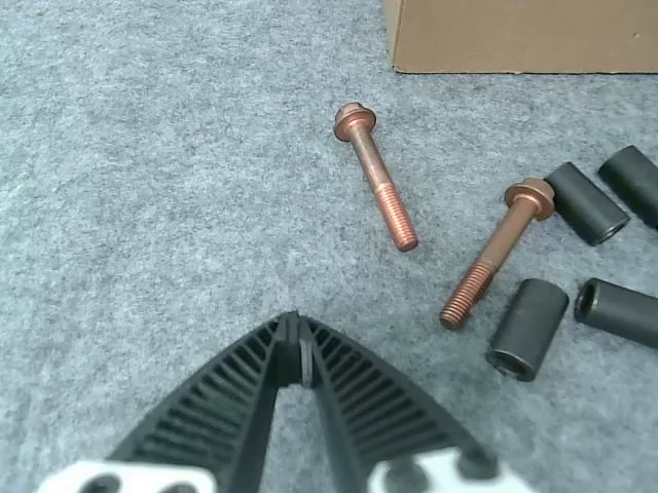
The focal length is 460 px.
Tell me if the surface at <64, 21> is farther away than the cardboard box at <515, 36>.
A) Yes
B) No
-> A) Yes
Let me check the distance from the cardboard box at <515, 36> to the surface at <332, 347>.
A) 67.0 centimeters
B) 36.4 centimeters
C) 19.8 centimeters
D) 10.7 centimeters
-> C) 19.8 centimeters
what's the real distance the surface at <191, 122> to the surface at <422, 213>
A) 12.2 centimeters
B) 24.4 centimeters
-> A) 12.2 centimeters
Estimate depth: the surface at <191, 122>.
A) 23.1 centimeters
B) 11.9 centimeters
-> A) 23.1 centimeters
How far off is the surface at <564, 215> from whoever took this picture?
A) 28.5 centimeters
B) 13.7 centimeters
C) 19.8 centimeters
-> C) 19.8 centimeters
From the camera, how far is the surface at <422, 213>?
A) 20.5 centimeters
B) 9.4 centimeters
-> A) 20.5 centimeters
